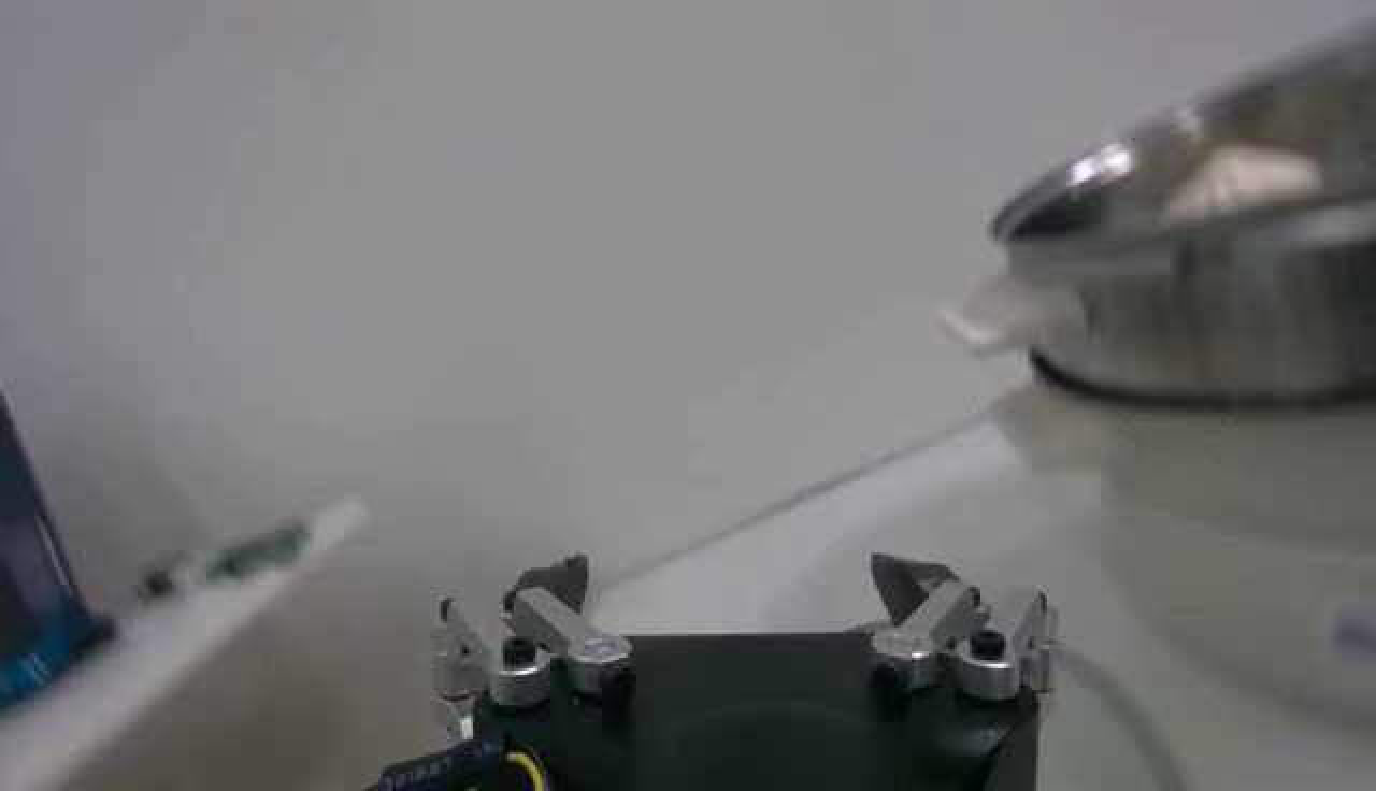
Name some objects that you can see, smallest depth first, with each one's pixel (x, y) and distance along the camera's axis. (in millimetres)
- stainless steel pot: [1110, 291]; 264 mm
- blue black device: [46, 624]; 460 mm

